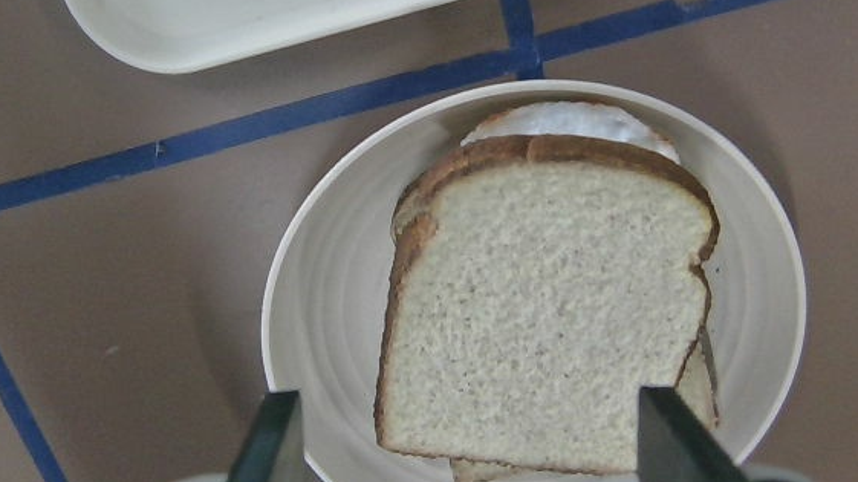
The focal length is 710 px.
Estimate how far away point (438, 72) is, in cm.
25.3
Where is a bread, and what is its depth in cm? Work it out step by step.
Position in the image: (549, 294)
Edge pixels: (390, 282), (702, 321)
Apparent span = sqrt((702 - 390)^2 + (321 - 282)^2) = 314 px
Physical span: about 10.4 cm
Distance = focal length * physical span / apparent span = 710 * 10.4 / 314 = 23.5 cm
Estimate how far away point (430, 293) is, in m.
0.234
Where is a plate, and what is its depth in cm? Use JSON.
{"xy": [325, 305], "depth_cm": 27.0}
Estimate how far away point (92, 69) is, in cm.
25.1
